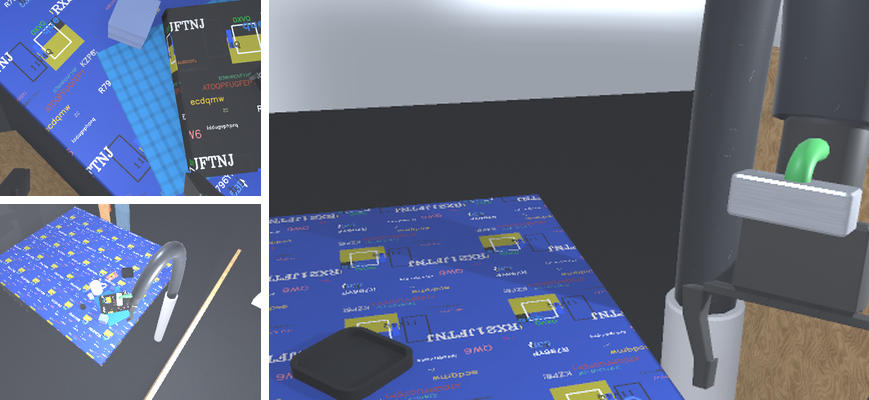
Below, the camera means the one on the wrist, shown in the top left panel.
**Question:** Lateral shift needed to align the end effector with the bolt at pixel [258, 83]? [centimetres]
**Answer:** right: 18.3 centimetres

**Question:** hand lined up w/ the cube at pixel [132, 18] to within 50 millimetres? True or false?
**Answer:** false

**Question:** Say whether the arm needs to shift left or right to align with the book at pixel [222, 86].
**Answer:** right

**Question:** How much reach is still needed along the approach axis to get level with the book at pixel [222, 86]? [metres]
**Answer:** 0.128 metres

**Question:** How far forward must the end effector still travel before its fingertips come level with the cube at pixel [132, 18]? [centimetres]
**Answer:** 13.4 centimetres

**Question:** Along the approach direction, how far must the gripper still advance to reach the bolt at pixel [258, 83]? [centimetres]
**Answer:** 12.0 centimetres

